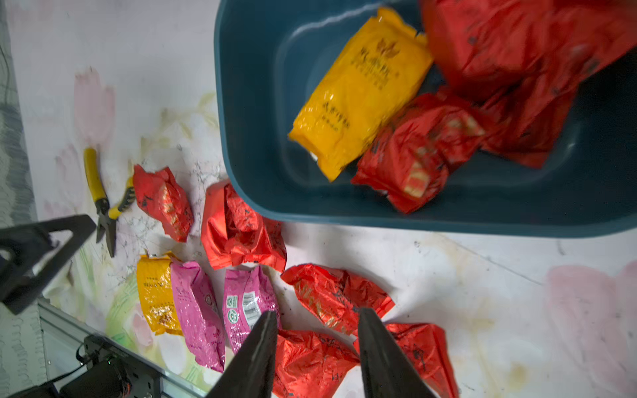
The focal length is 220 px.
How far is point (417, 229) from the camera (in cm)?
12.2
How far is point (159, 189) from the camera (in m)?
0.247
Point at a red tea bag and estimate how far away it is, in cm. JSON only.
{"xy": [332, 292], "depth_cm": 18.8}
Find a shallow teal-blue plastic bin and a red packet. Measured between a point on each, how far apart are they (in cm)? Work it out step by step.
Shallow teal-blue plastic bin: pixel (279, 42), depth ≈ 20.2 cm
Red packet: pixel (242, 238), depth ≈ 20.9 cm
Offset across the image ≈ 17.1 cm
Depth offset = 20.9 - 20.2 = 0.7 cm
Straight-line distance = √(offset across the image² + depth offset²) = √(17.1² + 0.7²) = 17.1 cm
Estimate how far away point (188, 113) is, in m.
0.268
